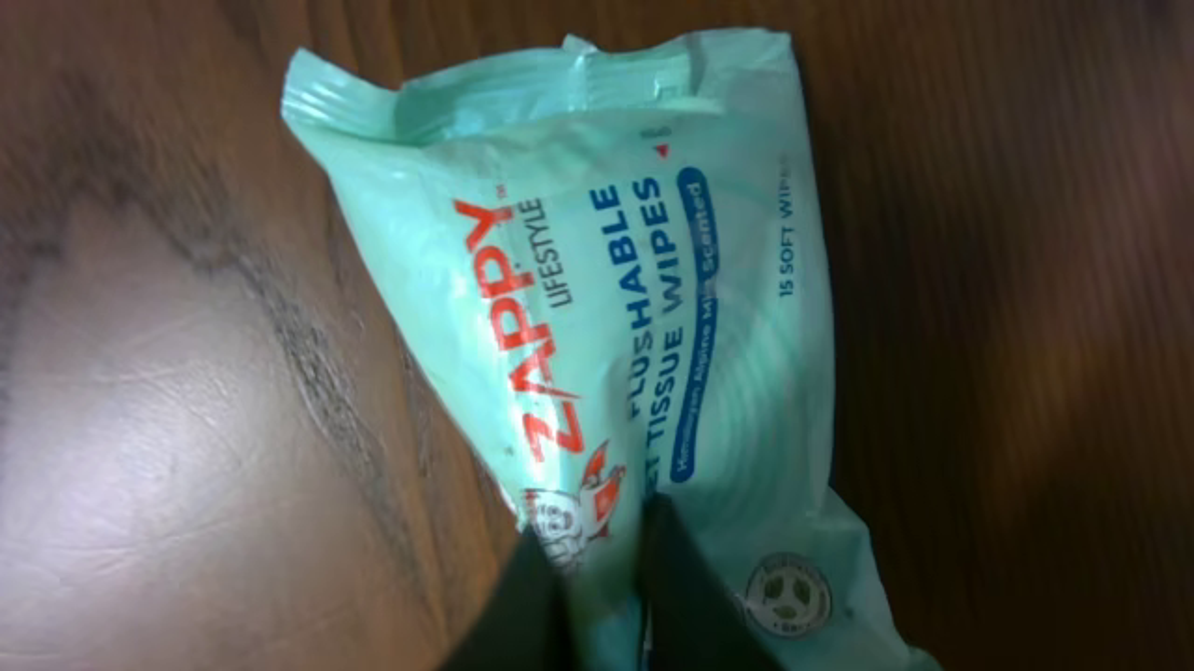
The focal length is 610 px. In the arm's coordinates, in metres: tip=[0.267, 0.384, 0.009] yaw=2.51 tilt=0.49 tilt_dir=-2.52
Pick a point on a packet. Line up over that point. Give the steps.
Packet: pixel (573, 185)
Where the gripper would land: (590, 555)
Offset right in the picture ≈ -0.005 m
Offset up in the picture ≈ 0.054 m
Picture right, in the arm's axes = (cos(yaw), sin(yaw)) = (cos(2.51), sin(2.51)) = (-0.807, 0.590)
Picture up, in the arm's axes = (-sin(yaw), cos(yaw)) = (-0.590, -0.807)
Move = offset right × picture right + offset up × picture up = -0.005 × (-0.807, 0.590) + 0.054 × (-0.590, -0.807) = (-0.028, -0.047) m
New position = tip + move = (0.267, 0.384) + (-0.028, -0.047) = (0.239, 0.337) m
Length of the move = √((-0.028)² + (-0.047)²) = 0.055 m
Lined up already (within 0.02 m)? 0.055 ≥ 0.02, so no
